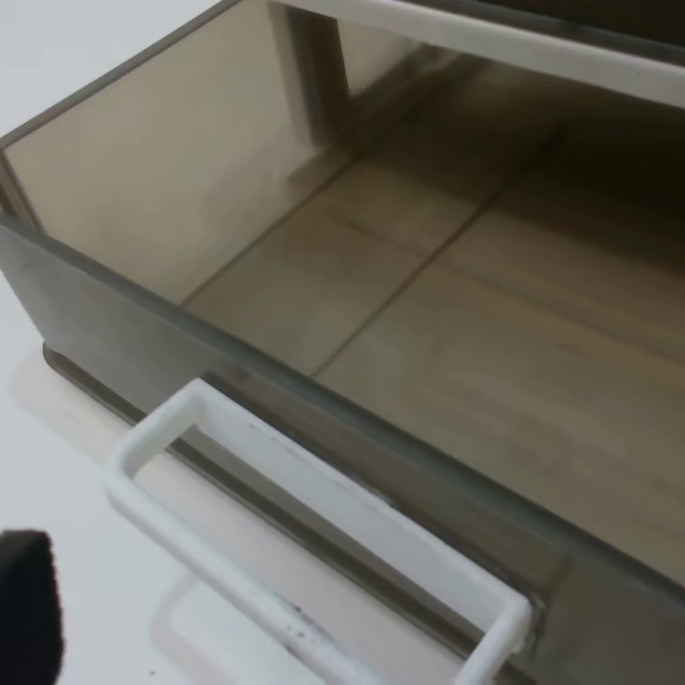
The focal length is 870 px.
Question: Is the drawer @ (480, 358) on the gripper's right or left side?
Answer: Right.

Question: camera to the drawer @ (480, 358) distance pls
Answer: 0.315 m.

